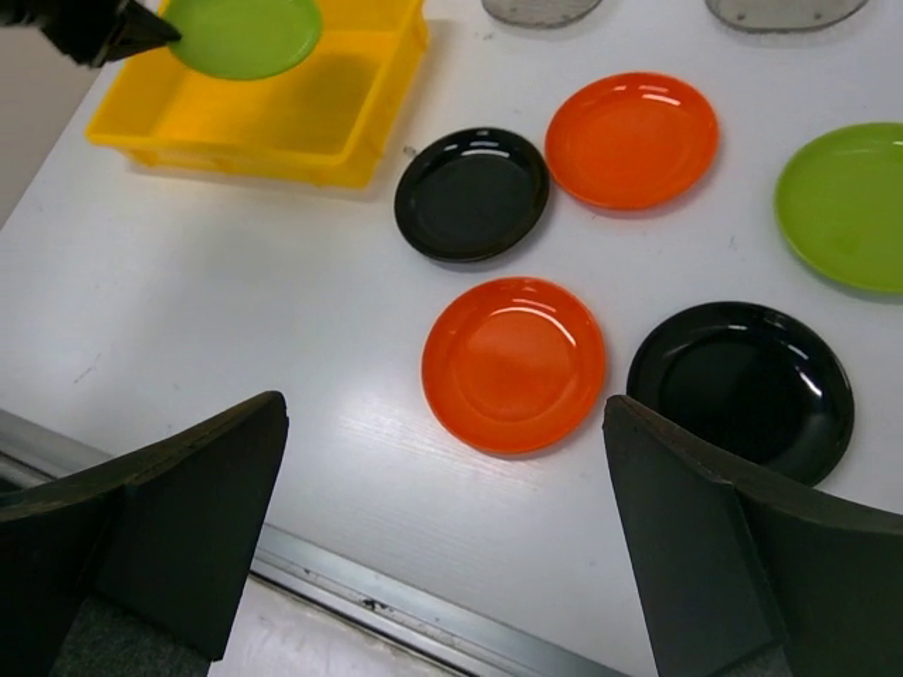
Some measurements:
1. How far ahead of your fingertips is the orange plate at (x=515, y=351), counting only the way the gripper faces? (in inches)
8.2 inches
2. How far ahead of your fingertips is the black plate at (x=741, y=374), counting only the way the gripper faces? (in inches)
6.4 inches
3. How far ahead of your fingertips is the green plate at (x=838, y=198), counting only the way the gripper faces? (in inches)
11.3 inches
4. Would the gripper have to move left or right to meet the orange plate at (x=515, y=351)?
right
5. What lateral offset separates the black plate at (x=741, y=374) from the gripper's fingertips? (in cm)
21.1 centimetres to the right
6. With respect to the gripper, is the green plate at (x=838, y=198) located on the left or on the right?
right
